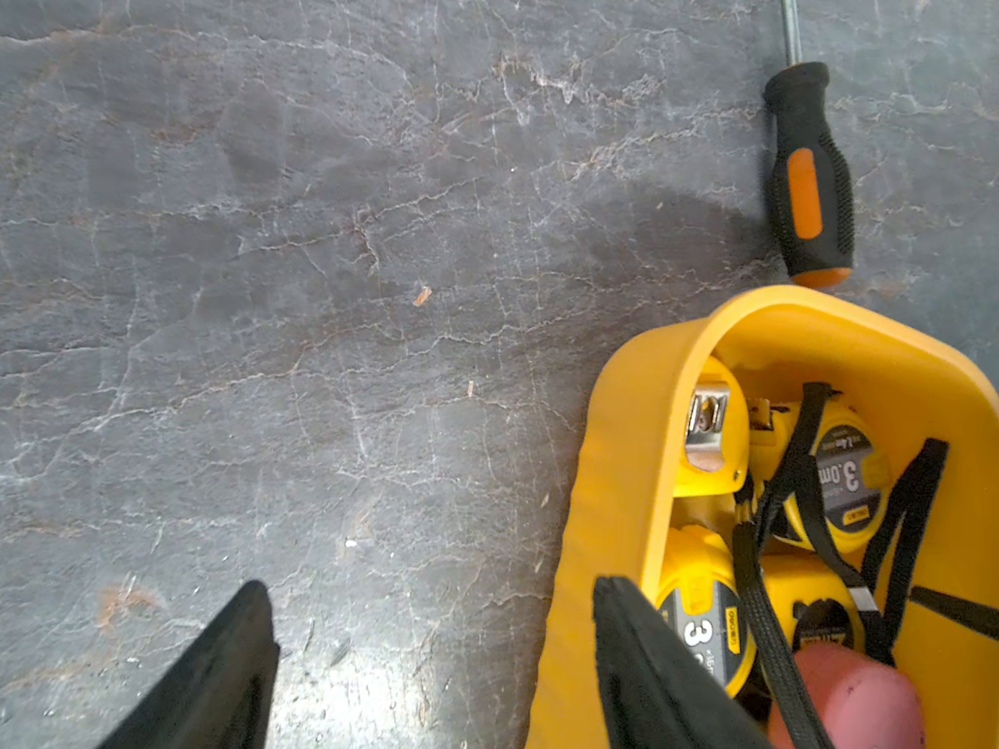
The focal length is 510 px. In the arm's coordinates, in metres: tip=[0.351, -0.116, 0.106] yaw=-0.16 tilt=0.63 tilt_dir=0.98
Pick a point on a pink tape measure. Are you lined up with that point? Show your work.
Pink tape measure: at (856, 711)
Where the gripper would land if lowered vertically: (354, 500)
Error right in the picture ≈ 0.178 m
Error up in the picture ≈ -0.073 m
Picture right, in the arm's axes = (cos(yaw), sin(yaw)) = (cos(-0.16), sin(-0.16)) = (0.987, -0.159)
Picture up, in the arm's axes = (-sin(yaw), cos(yaw)) = (0.159, 0.987)
Move = error right × picture right + error up × picture up = 0.178 × (0.987, -0.159) + (-0.073) × (0.159, 0.987) = (0.164, -0.100) m
Target = tip + move = (0.351, -0.116) + (0.164, -0.100) = (0.515, -0.216) m
Length of the move = √(0.164² + (-0.100)²) = 0.192 m
Lined up (within 0.02 m)? 0.192 ≥ 0.02, so no
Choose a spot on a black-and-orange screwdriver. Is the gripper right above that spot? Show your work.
Black-and-orange screwdriver: at (808, 178)
Where the gripper would land if lowered vertically: (354, 500)
Error right in the picture ≈ 0.195 m
Error up in the picture ≈ 0.124 m
Picture right, in the arm's axes = (cos(yaw), sin(yaw)) = (cos(-0.16), sin(-0.16)) = (0.987, -0.159)
Picture up, in the arm's axes = (-sin(yaw), cos(yaw)) = (0.159, 0.987)
Move = error right × picture right + error up × picture up = 0.195 × (0.987, -0.159) + 0.124 × (0.159, 0.987) = (0.212, 0.091) m
Target = tip + move = (0.351, -0.116) + (0.212, 0.091) = (0.563, -0.025) m
Length of the move = √(0.212² + 0.091²) = 0.231 m
Lined up (within 0.02 m)? 0.231 ≥ 0.02, so no
